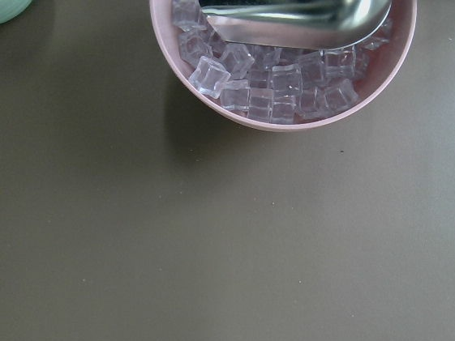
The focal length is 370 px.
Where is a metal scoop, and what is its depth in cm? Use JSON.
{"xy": [287, 23], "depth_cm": 28.3}
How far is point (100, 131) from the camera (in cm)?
35.6
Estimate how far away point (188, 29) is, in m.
0.31
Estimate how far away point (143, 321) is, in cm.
34.4
